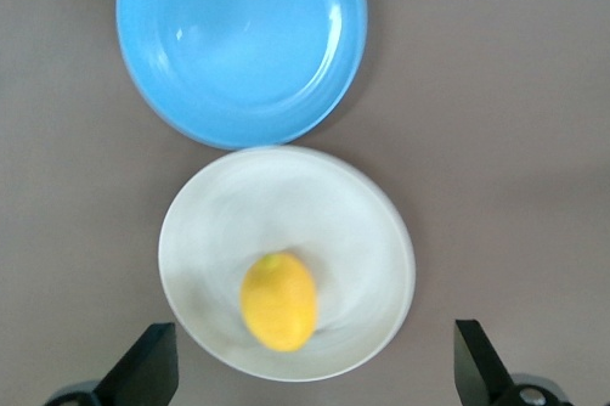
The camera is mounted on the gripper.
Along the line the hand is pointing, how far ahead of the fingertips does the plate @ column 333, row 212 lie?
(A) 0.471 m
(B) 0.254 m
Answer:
B
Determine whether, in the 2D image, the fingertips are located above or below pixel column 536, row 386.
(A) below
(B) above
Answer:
B
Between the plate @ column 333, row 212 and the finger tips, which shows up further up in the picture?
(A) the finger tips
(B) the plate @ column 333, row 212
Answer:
B
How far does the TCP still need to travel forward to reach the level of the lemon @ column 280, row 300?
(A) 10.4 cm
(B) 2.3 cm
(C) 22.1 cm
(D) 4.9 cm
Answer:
C
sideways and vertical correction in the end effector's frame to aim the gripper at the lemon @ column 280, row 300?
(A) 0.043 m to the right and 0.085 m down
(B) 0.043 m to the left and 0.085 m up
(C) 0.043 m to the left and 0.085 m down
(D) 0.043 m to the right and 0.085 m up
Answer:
C
